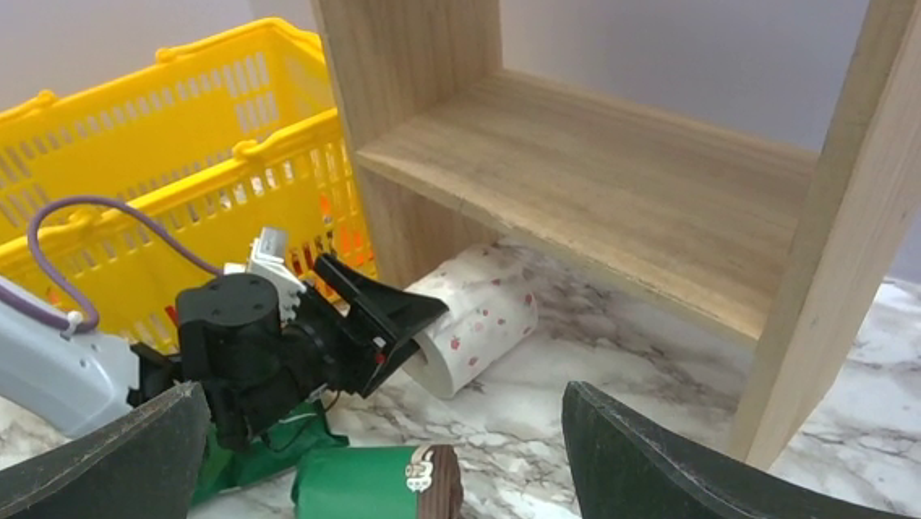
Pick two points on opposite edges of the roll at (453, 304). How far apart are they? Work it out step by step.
Real size: about 10.2 cm
Edge pixels: (429, 275), (497, 358)
Apparent size = sqrt((497 - 429)^2 + (358 - 275)^2) = 107 px
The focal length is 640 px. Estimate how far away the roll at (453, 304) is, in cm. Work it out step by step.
Depth = focal length * real size / apparent size = 640 * 10.2 / 107 = 61.0 cm
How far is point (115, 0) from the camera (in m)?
0.803
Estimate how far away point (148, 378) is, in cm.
44.6
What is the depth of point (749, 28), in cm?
57.4
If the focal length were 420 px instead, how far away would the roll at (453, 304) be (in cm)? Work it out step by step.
Depth = focal length * real size / apparent size = 420 * 10.2 / 107 = 40.0 cm
